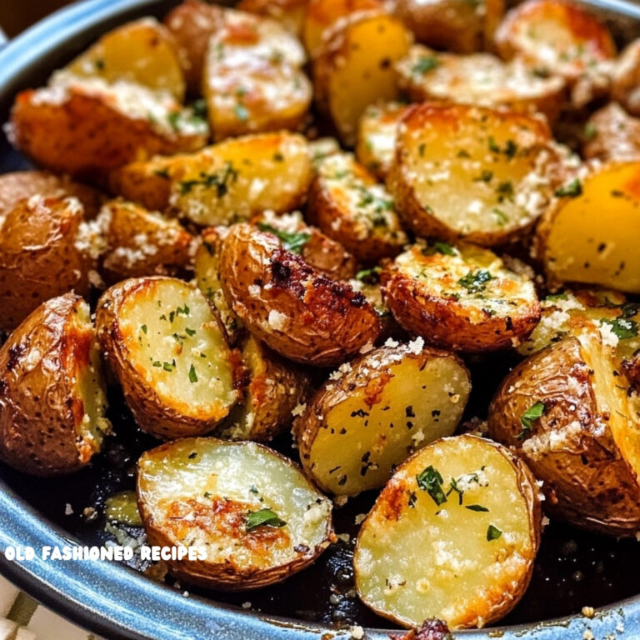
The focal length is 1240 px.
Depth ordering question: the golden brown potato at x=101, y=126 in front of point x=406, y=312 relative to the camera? No.
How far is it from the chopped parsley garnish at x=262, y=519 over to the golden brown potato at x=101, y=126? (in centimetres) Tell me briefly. Somewhere around 12.9 cm.
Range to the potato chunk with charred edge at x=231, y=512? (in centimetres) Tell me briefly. About 26.4 cm.
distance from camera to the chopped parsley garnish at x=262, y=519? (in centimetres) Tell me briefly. Somewhere near 26.3 cm.
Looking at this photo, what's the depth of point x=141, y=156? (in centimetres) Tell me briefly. It's 34.1 cm away.
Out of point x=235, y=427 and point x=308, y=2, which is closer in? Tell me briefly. Point x=235, y=427 is nearer.
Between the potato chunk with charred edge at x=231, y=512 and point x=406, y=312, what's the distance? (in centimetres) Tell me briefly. Best guess: 6.0 cm.
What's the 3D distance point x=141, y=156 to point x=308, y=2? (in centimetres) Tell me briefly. The distance is about 9.1 cm.
